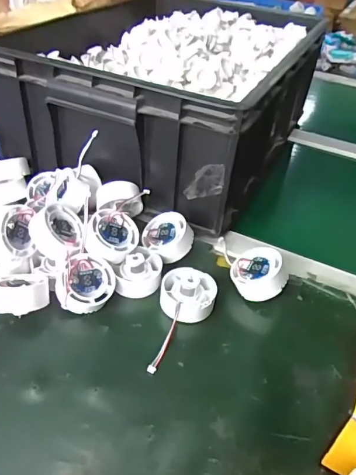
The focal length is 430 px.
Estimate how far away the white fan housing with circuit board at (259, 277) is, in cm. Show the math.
Endpoints: (230, 275), (288, 275)
Physical span ≈ 6.1 cm
Apparent span = 288 − 230 = 58 px
Depth = focal length × physical span ÷ apparent span = 430 × 6.1 ÷ 58 = 45.2 cm
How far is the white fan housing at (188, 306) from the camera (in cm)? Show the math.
Endpoints: (172, 269), (154, 374)
Physical span ≈ 10.1 cm
Apparent span = √((172 − 154)² + (374 − 269)²) = 107 px
Depth = focal length × physical span ÷ apparent span = 430 × 10.1 ÷ 107 = 40.6 cm
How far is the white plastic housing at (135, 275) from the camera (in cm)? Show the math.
Endpoints: (138, 246), (138, 298)
Physical span ≈ 5.4 cm
Apparent span = 298 − 246 = 52 px
Depth = focal length × physical span ÷ apparent span = 430 × 5.4 ÷ 52 = 44.7 cm
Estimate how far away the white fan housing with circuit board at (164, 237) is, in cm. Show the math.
Endpoints: (151, 219), (189, 251)
Physical span ≈ 5.7 cm
Apparent span = √((189 − 151)² + (251 − 219)²) = 50 px
Depth = focal length × physical span ÷ apparent span = 430 × 5.7 ÷ 50 = 49.0 cm
